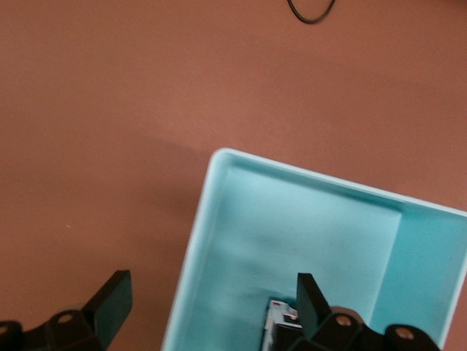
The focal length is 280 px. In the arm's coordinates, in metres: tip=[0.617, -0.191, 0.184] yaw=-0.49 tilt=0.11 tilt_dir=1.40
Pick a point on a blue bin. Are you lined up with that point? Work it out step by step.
Blue bin: pixel (219, 241)
Spot straight below the gripper: (230, 222)
Gap right in the picture ≈ -0.014 m
Gap up in the picture ≈ -0.025 m
Picture right, in the arm's axes = (cos(yaw), sin(yaw)) = (cos(-0.49), sin(-0.49)) = (0.882, -0.471)
Picture up, in the arm's axes = (-sin(yaw), cos(yaw)) = (0.471, 0.882)
Move = gap right × picture right + gap up × picture up = -0.014 × (0.882, -0.471) + (-0.025) × (0.471, 0.882) = (-0.024, -0.015) m
Goal = tip + move = (0.617, -0.191) + (-0.024, -0.015) = (0.593, -0.206) m
Length of the move = √((-0.024)² + (-0.015)²) = 0.028 m
Lined up (within 0.02 m)? 0.028 ≥ 0.02, so no
